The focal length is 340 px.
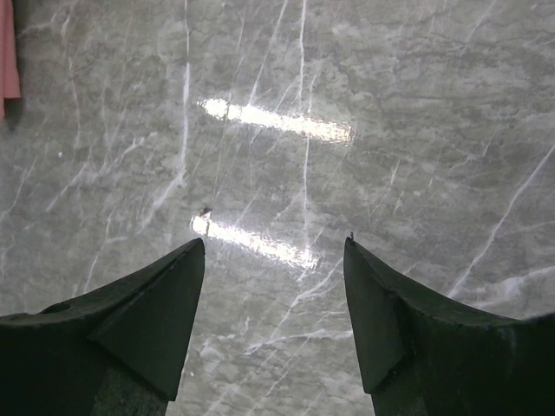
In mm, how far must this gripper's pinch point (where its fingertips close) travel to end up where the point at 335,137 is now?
128

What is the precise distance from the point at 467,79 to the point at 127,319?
23.2 cm

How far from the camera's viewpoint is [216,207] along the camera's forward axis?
11.45 inches

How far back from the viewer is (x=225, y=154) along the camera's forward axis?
0.280 meters

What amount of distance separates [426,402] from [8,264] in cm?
48.4

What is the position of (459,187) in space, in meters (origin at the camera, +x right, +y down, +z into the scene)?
(0.117, -0.012, 0.227)

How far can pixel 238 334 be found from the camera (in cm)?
30.4

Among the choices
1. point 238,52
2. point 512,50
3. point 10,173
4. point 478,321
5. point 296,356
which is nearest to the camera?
point 478,321

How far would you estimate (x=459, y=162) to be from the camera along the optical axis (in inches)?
8.84

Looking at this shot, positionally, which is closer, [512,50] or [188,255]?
[188,255]

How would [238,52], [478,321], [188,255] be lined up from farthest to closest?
1. [238,52]
2. [188,255]
3. [478,321]

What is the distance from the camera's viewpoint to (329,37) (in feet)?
0.784

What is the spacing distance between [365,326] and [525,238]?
0.562 feet

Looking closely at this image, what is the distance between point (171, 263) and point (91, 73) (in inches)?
11.13

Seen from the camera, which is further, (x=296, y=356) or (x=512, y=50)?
(x=296, y=356)

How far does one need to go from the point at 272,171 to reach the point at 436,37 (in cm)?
14.4

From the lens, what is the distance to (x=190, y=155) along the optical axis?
0.955 feet

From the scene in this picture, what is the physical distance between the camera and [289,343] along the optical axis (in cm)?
28.8

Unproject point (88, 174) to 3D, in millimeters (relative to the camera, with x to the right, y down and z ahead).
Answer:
(-192, -31, 333)

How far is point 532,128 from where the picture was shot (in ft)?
0.683

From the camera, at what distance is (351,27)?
0.764 ft

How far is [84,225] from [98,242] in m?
0.023

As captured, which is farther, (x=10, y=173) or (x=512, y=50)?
(x=10, y=173)

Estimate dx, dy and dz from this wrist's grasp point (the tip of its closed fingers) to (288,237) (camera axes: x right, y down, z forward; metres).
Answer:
(0.009, 0.006, 0.124)

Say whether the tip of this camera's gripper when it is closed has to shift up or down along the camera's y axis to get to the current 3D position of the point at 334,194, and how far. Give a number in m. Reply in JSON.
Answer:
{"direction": "up", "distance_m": 0.027}

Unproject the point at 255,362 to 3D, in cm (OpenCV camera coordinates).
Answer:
(-2.6, 14.0, 30.3)

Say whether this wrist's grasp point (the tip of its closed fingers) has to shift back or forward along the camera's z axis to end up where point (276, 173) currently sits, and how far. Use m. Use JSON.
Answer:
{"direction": "forward", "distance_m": 0.119}
